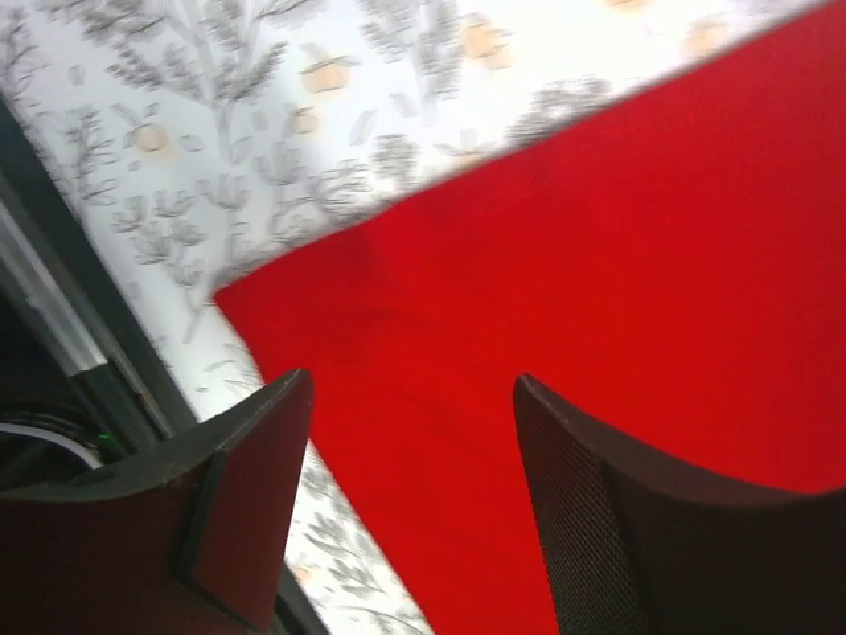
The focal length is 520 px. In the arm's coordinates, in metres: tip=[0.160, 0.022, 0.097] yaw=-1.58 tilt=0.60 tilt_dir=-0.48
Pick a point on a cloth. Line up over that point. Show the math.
Cloth: pixel (648, 261)
Where the gripper would land: (352, 298)
Gap right in the image ~ 0.150 m
Gap up in the image ~ 0.008 m
Image right, in the arm's axes = (cos(yaw), sin(yaw)) = (cos(-1.58), sin(-1.58)) = (-0.009, -1.000)
Image up, in the arm's axes = (-sin(yaw), cos(yaw)) = (1.000, -0.009)
Move = gap right * image right + gap up * image up = 0.150 * (-0.009, -1.000) + 0.008 * (1.000, -0.009) = (0.007, -0.150) m
New position = tip + move = (0.160, 0.022) + (0.007, -0.150) = (0.167, -0.128) m
Distance to move = sqrt(0.007**2 + (-0.150)**2) = 0.150 m
Lined up before moving (within 0.02 m)? 0.150 >= 0.02, so no
